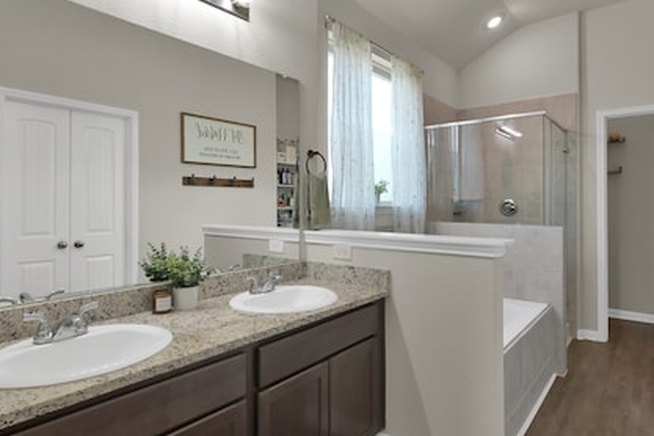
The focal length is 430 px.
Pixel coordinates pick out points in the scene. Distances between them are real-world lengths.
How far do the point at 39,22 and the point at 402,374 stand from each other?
2.08 metres

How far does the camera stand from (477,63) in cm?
451

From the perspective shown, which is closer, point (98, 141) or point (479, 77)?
point (98, 141)

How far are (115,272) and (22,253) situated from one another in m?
0.31

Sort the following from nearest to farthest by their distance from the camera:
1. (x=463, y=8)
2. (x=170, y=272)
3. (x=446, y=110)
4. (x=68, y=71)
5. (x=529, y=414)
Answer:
(x=68, y=71)
(x=170, y=272)
(x=529, y=414)
(x=463, y=8)
(x=446, y=110)

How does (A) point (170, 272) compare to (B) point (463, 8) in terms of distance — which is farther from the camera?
(B) point (463, 8)

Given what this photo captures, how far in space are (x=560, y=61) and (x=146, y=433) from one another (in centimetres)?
438

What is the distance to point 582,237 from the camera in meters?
3.97

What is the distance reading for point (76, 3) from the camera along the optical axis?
4.95 feet

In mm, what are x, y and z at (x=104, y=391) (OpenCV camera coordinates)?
(-540, 416, 1037)

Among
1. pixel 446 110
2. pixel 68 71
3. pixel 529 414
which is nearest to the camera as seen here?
pixel 68 71

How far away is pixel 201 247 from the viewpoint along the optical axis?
1.87 metres

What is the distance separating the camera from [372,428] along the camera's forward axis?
2.10m

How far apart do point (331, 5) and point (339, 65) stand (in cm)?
41

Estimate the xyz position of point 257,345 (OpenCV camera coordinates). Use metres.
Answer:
(-0.24, 0.44, 1.49)

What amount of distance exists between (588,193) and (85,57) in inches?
161

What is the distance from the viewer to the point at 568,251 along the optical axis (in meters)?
3.96

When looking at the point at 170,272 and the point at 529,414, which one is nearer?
the point at 170,272

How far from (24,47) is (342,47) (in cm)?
202

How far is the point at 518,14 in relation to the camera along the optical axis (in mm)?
3969

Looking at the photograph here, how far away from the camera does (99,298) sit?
4.97 feet

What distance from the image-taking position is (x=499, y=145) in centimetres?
374

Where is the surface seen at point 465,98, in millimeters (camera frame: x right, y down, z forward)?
(1484, -1307, 4613)
